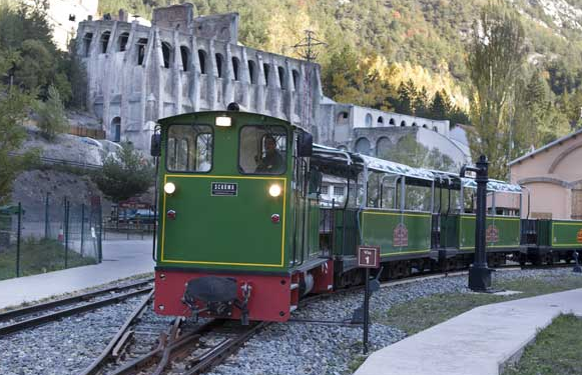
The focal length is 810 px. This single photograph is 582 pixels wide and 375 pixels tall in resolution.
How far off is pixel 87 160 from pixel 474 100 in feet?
112

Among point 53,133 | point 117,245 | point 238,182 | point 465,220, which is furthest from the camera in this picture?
point 53,133

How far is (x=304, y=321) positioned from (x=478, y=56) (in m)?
37.9

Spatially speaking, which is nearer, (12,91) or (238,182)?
(238,182)

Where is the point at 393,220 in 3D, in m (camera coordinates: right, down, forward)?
(2.59, 0.84, 20.57)

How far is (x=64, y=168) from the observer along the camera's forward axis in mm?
60620

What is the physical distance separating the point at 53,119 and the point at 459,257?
4516cm

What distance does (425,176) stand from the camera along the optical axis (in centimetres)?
2248

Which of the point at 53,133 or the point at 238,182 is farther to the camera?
the point at 53,133

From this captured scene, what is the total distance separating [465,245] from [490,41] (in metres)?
24.9

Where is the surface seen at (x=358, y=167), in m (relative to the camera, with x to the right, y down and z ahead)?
(1.52, -0.45, 18.37)

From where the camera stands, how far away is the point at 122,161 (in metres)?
58.7

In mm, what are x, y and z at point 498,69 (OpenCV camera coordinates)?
(12077, -6884, 47308)

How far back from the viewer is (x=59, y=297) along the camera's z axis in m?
17.2

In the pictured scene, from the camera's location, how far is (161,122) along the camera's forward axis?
12.0m

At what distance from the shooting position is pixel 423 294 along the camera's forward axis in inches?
760

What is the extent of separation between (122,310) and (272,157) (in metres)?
5.05

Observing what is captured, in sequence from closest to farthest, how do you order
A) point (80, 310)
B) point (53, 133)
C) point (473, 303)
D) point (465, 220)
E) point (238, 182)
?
point (238, 182)
point (80, 310)
point (473, 303)
point (465, 220)
point (53, 133)

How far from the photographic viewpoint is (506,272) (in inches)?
1091

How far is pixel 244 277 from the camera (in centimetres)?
1186

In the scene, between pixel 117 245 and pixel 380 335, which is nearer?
pixel 380 335

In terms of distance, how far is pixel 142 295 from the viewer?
58.2ft

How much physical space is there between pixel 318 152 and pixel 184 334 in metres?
5.08
